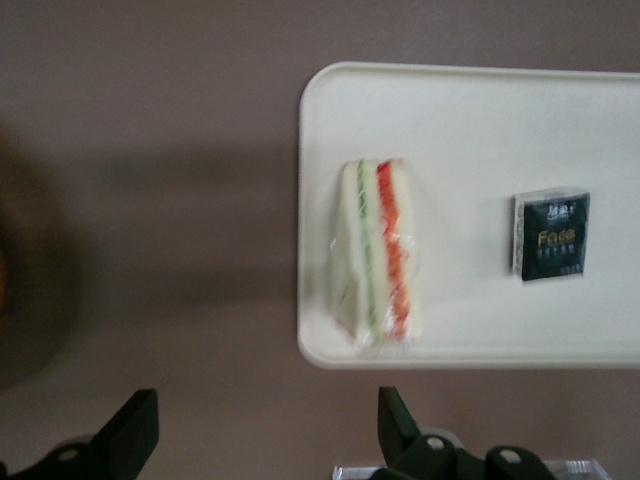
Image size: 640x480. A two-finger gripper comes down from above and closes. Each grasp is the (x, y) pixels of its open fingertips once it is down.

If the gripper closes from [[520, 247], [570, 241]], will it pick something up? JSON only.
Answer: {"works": false, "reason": "too_narrow"}

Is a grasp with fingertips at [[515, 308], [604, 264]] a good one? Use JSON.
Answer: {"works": false, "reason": "slips"}

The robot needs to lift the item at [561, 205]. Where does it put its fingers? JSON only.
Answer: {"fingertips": [[502, 239], [591, 232]]}

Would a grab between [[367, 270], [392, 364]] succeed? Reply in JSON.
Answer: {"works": false, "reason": "slips"}

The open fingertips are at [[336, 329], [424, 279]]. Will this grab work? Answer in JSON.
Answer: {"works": true}

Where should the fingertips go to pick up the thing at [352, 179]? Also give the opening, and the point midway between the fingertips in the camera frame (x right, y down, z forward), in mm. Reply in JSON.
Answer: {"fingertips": [[325, 299], [433, 288]], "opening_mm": 83, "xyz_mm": [43, 37, 295]}

